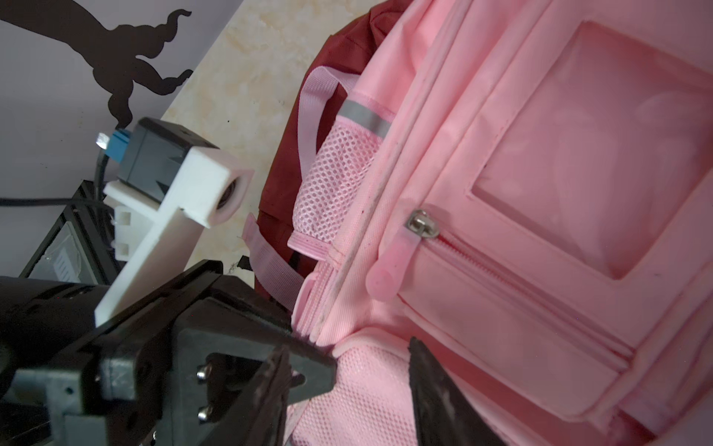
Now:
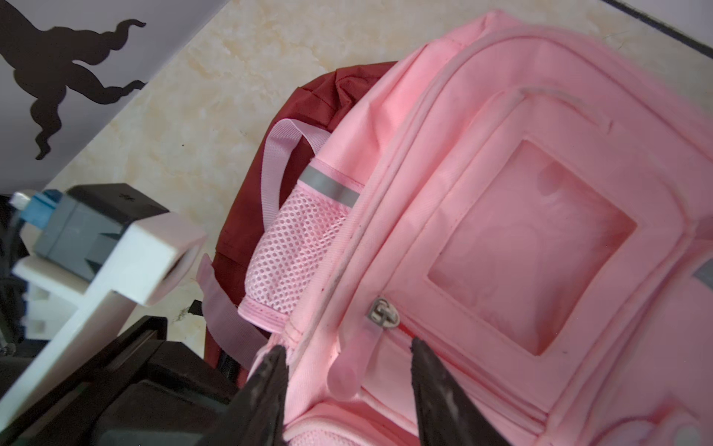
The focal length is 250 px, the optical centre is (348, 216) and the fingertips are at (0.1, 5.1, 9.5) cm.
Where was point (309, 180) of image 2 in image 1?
[347, 112]
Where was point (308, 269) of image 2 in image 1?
[348, 200]
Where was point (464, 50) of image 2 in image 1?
out of view
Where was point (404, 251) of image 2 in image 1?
[443, 163]
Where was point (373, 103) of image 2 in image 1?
[407, 25]
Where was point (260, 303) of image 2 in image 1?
[306, 234]
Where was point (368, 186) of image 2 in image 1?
[403, 105]
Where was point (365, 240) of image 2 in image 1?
[402, 157]
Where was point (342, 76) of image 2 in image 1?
[376, 14]
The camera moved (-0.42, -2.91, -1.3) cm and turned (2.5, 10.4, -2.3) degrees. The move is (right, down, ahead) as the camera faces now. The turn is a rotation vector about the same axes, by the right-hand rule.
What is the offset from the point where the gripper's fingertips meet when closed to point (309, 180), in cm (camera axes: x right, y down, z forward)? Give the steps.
Match in image 1: (347, 112)
Lens distortion: small
Without the rotation = (347, 112) rotated by (-2.5, -10.4, 2.3) degrees = (305, 122)
Shift in y = 122 − 180 = -58 px
Pixels from centre = 122 − 216 = -94 px
Depth = (focal length × move down − pixels from centre × move ahead) / shift = (250 × (-2.91) − (-94) × (-1.3)) / (-58) = (-727.5 − 122.2) / (-58) = -849.7 / (-58) = 14.7 cm
Right of the camera = (x − centre x) × depth / focal length = (309 − 348) × 14.7 / 250 = -2.3 cm
Down from the camera = (y − centre y) × depth / focal length = (180 − 216) × 14.7 / 250 = -2.1 cm
From the fingertips = (right, down, depth) − fingertips = (-2.3, -2.1, 14.7) − (0.1, 5.1, 9.5) = (-2.4, -7.2, 5.2) cm
Between the fingers? no
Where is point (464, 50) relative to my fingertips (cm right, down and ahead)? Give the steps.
Match in image 1: out of view, so can't triangulate
Depth ≈ 13.4 cm
Right of the camera ≈ 6.2 cm
Down from the camera ≈ -8.3 cm
From the fingertips = (right, down, depth) − fingertips = (6.2, -8.3, 13.4) − (0.1, 5.1, 9.5) = (6.1, -13.4, 3.9) cm
Between the fingers? no
